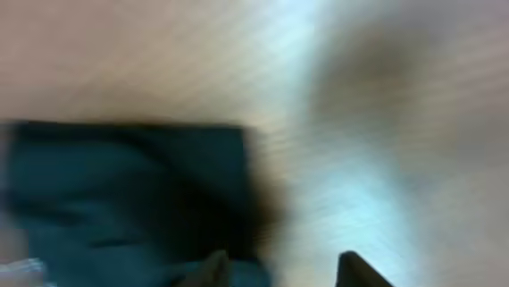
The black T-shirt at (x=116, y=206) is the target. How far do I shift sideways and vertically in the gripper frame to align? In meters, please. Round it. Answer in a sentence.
Aligning the claw with the black T-shirt at (x=116, y=206) in gripper coordinates takes 0.12 m to the left and 0.05 m down.

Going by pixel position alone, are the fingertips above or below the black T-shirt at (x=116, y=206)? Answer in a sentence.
In the image, the fingertips are below the black T-shirt at (x=116, y=206).

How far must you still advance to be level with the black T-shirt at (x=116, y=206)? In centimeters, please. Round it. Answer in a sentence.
Along where the gripper points, the separation between its tips and the black T-shirt at (x=116, y=206) is 10 cm.

